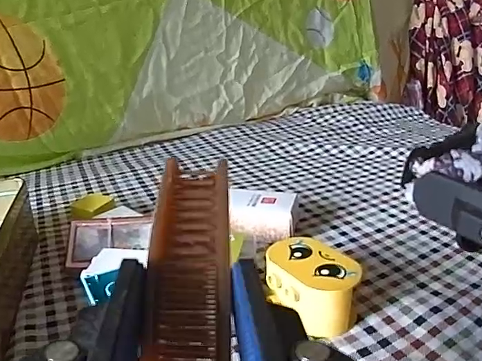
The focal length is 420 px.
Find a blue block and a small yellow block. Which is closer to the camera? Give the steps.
Blue block: pixel (99, 283), depth ≈ 20.8 cm
Small yellow block: pixel (91, 206), depth ≈ 34.6 cm
Depths: 20.8 < 34.6
Answer: blue block
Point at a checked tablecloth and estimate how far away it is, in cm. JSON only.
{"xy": [406, 307], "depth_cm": 21.1}
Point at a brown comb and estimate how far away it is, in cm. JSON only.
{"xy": [189, 245], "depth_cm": 12.3}
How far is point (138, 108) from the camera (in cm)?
54.1
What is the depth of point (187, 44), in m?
0.546
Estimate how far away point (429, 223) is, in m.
0.298
